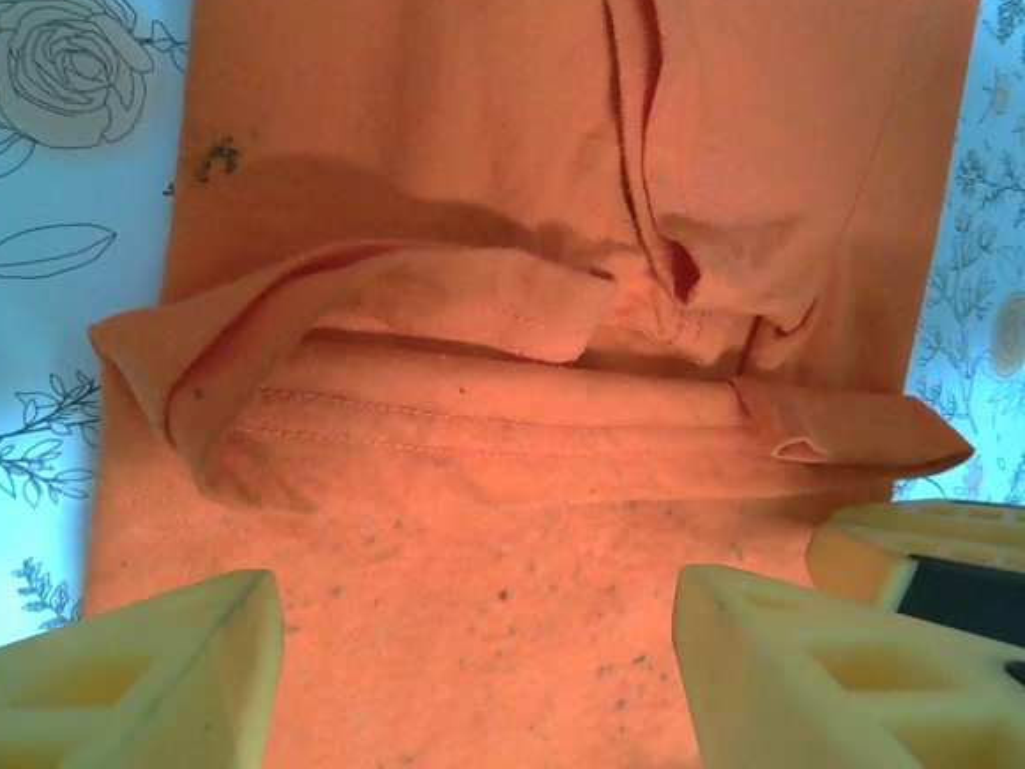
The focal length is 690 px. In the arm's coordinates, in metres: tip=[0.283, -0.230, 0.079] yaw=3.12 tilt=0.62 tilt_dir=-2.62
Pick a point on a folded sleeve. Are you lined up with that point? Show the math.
Folded sleeve: at (425, 301)
Where the gripper would land if lowered vertically: (346, 492)
Offset right in the image ≈ 0.019 m
Offset up in the image ≈ 0.036 m
Image right, in the arm's axes = (cos(yaw), sin(yaw)) = (cos(3.12), sin(3.12)) = (-1.000, 0.022)
Image up, in the arm's axes = (-sin(yaw), cos(yaw)) = (-0.022, -1.000)
Move = offset right * image right + offset up * image up = 0.019 * (-1.000, 0.022) + 0.036 * (-0.022, -1.000) = (-0.020, -0.036) m
Goal = tip + move = (0.283, -0.230) + (-0.020, -0.036) = (0.263, -0.266) m
Distance to move = sqrt((-0.020)^2 + (-0.036)^2) = 0.041 m
Lined up (within 0.02 m)? 0.041 >= 0.02, so no
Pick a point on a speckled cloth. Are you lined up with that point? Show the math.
Speckled cloth: at (513, 151)
Where the gripper would land if lowered vertically: (346, 492)
Offset right in the image ≈ 0.048 m
Offset up in the image ≈ 0.068 m
Image right, in the arm's axes = (cos(yaw), sin(yaw)) = (cos(3.12), sin(3.12)) = (-1.000, 0.022)
Image up, in the arm's axes = (-sin(yaw), cos(yaw)) = (-0.022, -1.000)
Move = offset right * image right + offset up * image up = 0.048 * (-1.000, 0.022) + 0.068 * (-0.022, -1.000) = (-0.049, -0.067) m
Goal = tip + move = (0.283, -0.230) + (-0.049, -0.067) = (0.234, -0.297) m
Distance to move = sqrt((-0.049)^2 + (-0.067)^2) = 0.083 m
Lined up (within 0.02 m)? 0.083 >= 0.02, so no
